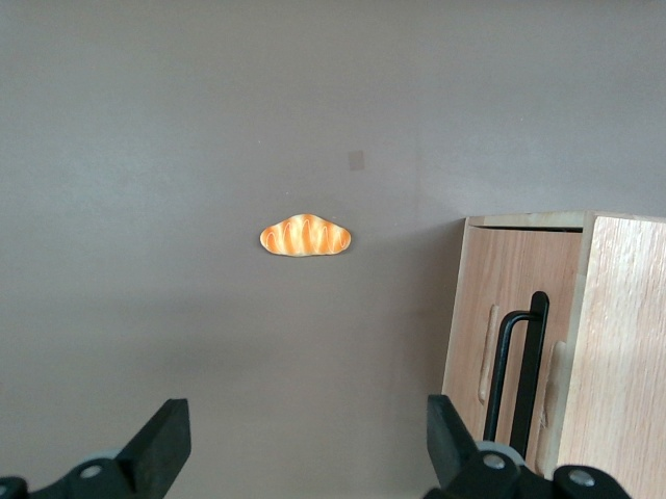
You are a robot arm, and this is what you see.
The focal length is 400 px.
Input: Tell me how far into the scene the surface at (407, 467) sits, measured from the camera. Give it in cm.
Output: About 66.5 centimetres.
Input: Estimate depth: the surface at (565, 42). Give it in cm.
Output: About 61.2 centimetres.
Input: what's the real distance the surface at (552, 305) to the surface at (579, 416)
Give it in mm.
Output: About 93 millimetres.
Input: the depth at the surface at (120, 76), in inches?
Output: About 24.5 inches.
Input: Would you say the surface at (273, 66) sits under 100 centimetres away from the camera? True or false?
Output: True.
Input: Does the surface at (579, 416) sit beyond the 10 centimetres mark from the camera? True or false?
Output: True.
